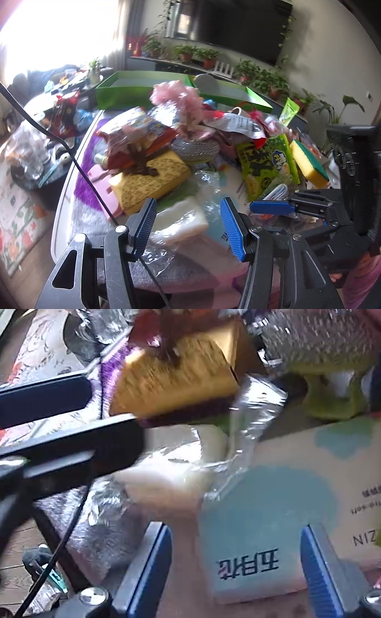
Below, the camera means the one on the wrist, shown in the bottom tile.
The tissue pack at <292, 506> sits 16 cm from the camera.
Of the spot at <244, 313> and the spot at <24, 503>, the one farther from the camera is the spot at <244, 313>.
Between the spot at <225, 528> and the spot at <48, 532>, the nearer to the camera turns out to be the spot at <225, 528>.
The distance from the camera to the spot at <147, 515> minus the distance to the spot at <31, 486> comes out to 12 cm.
